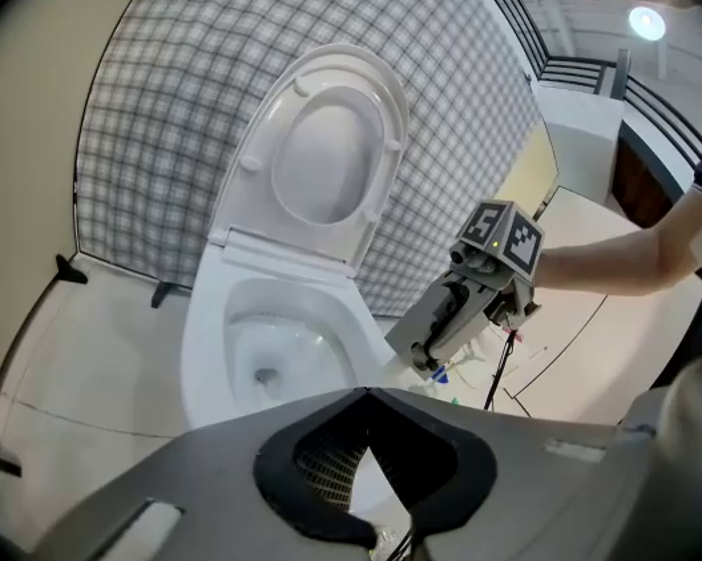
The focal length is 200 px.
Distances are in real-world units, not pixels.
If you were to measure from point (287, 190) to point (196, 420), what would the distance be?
0.457 meters

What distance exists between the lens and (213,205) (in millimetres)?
585

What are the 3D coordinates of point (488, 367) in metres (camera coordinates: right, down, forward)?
(0.894, 0.568, 1.091)

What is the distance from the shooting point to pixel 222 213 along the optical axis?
35.6cm

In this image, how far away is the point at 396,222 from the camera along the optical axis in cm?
88.9

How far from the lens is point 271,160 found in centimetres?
34.7

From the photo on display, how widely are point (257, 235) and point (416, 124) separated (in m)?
0.725

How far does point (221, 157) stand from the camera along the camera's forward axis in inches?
20.13

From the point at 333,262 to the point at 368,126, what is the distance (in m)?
0.365

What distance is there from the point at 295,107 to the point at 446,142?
0.717 meters

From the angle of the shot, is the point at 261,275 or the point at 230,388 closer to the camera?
the point at 230,388

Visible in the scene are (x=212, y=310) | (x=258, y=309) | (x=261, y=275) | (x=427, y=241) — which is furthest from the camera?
(x=427, y=241)

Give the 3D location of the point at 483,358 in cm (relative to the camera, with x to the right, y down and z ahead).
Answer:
(86.5, 51.1, 112.2)

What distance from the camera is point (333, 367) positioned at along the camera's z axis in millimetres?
467

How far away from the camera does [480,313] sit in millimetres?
186

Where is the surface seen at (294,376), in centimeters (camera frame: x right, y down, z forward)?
(-15.1, 25.6, 49.4)

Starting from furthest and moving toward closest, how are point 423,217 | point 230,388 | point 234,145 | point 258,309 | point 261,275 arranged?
1. point 423,217
2. point 234,145
3. point 258,309
4. point 261,275
5. point 230,388

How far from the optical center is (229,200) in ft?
1.157

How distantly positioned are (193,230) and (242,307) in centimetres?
45.8

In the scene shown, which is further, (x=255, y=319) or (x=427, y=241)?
(x=427, y=241)

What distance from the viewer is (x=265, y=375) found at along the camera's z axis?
1.652 feet

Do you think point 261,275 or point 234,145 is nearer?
point 261,275

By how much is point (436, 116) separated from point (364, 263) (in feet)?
2.375
